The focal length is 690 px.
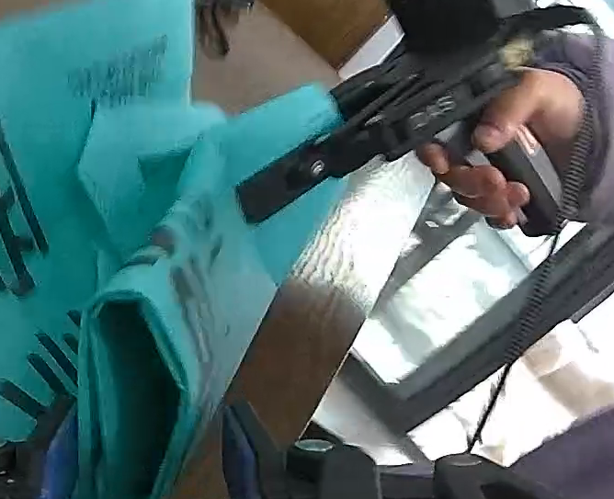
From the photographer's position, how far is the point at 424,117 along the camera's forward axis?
0.28 meters

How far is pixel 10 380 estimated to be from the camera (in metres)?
0.17

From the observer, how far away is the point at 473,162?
1.155 feet

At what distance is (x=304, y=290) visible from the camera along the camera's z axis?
309 mm

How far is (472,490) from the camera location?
0.294ft

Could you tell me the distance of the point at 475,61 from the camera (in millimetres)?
296

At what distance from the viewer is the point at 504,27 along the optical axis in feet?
1.03

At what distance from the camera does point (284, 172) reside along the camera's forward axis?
286 mm

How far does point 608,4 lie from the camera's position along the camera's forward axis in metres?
1.24
